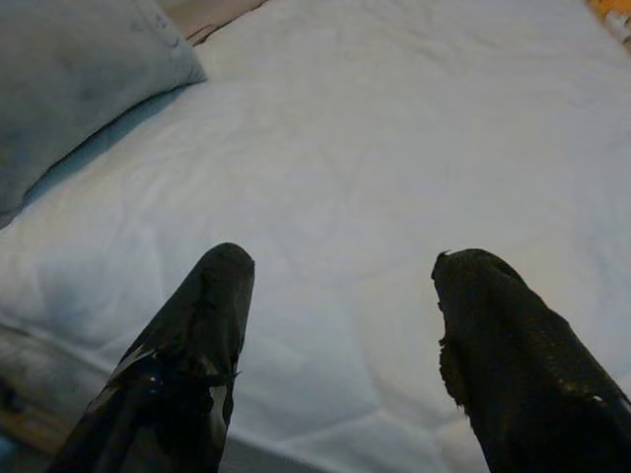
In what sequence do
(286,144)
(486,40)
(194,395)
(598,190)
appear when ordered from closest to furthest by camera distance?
(194,395), (598,190), (286,144), (486,40)

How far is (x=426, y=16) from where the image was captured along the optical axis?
78.5 centimetres

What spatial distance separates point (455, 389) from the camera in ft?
0.283

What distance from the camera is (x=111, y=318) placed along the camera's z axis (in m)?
0.350

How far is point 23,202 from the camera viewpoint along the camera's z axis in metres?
0.425

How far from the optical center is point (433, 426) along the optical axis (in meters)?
0.270

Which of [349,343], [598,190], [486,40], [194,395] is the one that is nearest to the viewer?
[194,395]

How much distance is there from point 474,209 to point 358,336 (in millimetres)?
170

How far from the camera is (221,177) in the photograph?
0.429 meters

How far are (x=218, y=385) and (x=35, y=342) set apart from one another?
1.407ft

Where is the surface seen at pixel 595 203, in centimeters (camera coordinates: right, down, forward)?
(25.5, -2.7, 36.5)

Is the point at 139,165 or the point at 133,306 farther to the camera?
the point at 139,165

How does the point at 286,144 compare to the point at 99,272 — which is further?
the point at 286,144

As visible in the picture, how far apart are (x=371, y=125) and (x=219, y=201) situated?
0.214 m

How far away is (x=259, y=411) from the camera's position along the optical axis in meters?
0.307

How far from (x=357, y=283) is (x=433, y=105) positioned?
30.8 centimetres

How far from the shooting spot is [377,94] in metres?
0.559

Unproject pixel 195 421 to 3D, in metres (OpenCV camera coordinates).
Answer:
(-0.019, 0.030, 0.064)

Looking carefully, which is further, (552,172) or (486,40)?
(486,40)

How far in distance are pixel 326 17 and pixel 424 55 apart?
29.0 cm

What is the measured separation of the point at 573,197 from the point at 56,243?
49.9 cm

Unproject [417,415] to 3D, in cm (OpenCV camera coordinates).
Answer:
(6.9, 12.5, 27.3)

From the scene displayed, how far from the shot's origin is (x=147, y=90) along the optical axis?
531 mm
